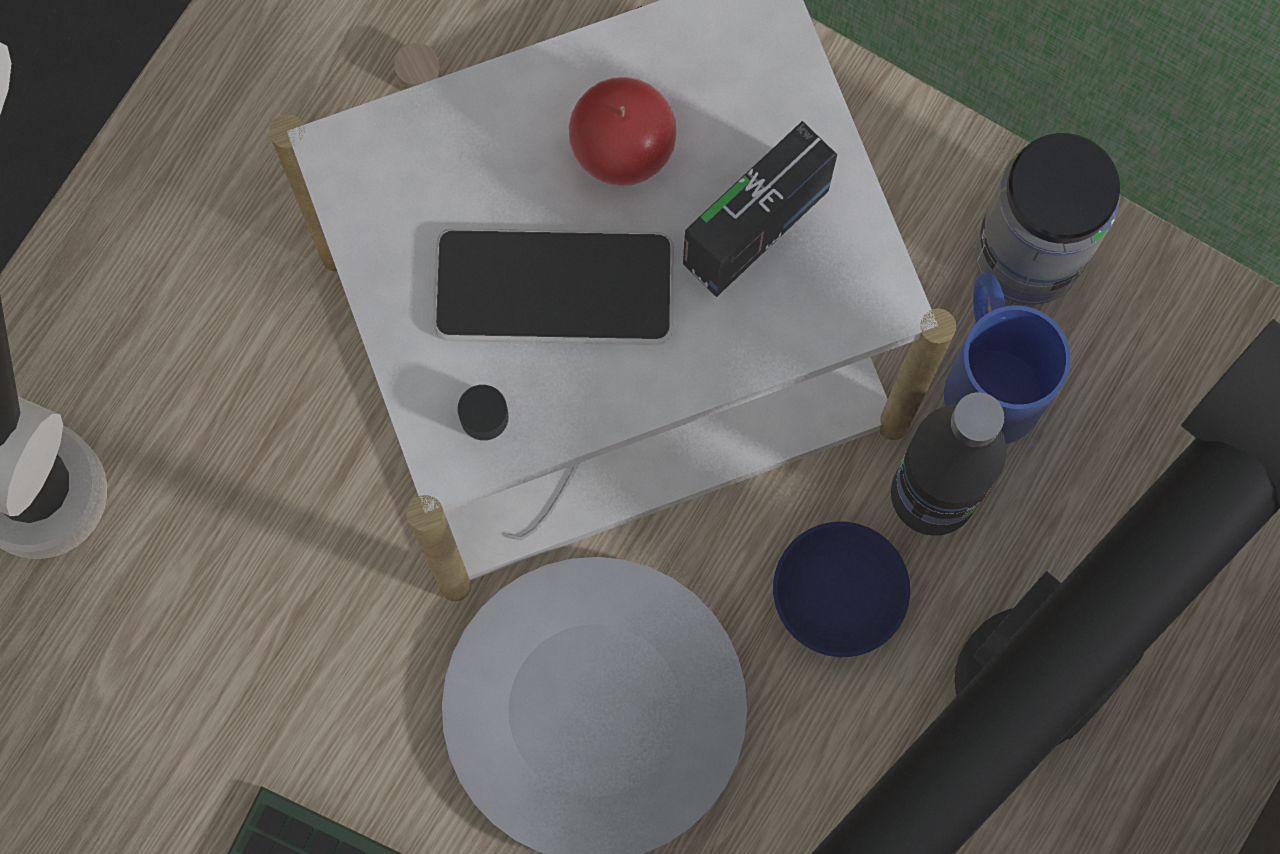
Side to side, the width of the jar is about 8 cm.
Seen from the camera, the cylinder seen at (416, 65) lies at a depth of 178 cm.
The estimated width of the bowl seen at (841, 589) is 9 cm.
